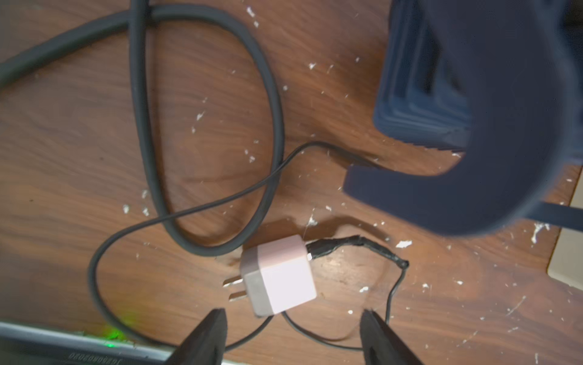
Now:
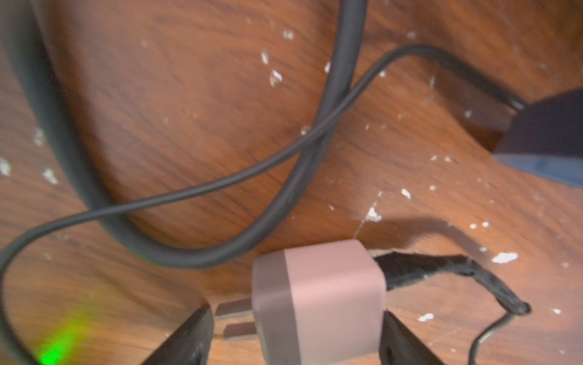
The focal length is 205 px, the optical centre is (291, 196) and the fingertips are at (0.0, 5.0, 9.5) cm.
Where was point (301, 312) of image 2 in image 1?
[266, 270]
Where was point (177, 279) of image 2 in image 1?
[203, 266]
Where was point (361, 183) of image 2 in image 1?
[301, 204]
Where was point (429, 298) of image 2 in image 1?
[363, 275]
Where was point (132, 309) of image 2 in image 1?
[177, 287]
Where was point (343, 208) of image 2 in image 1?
[294, 219]
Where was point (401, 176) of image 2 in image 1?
[323, 199]
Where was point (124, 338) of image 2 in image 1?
[170, 308]
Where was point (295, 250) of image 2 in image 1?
[264, 244]
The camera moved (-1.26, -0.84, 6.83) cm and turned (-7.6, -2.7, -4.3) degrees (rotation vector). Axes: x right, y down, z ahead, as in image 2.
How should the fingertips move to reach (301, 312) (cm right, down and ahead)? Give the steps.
Match in image 1: (266, 270)
Lens distortion: small
Without the rotation = (266, 270) rotated by (7.6, 2.7, 4.3) degrees = (272, 239)
Shift in y = 239 - 312 = -73 px
Pixels from centre = 239 - 196 = 43 px
Depth = (focal length * move down - pixels from centre * move ahead) / shift = (205 * (-0.84) - 43 * 6.83) / (-73) = (-172.2 - 293.69) / (-73) = -465.89 / (-73) = 6.4 cm
Right of the camera ~ 0.3 cm
Down from the camera ~ 3.4 cm
Offset = (right, down, depth) - fingertips = (0.3, 3.4, 6.4) - (0.0, 5.0, 9.5) = (0.3, -1.6, -3.1) cm
Would the fingertips close on that exact spot? no
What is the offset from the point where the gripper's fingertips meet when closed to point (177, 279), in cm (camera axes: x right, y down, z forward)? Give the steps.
Match in image 1: (203, 266)
Lens distortion: small
Without the rotation = (203, 266) rotated by (7.6, 2.7, 4.3) degrees = (213, 230)
Shift in y = 230 - 279 = -49 px
Pixels from centre = 230 - 196 = 34 px
Depth = (focal length * move down - pixels from centre * move ahead) / shift = (205 * (-0.84) - 34 * 6.83) / (-49) = (-172.2 - 232.22) / (-49) = -404.42 / (-49) = 8.3 cm
Right of the camera ~ -4.6 cm
Down from the camera ~ 3.1 cm
Offset = (right, down, depth) - fingertips = (-4.6, 3.1, 8.3) - (0.0, 5.0, 9.5) = (-4.6, -1.9, -1.2) cm
Would the fingertips close on that exact spot? no
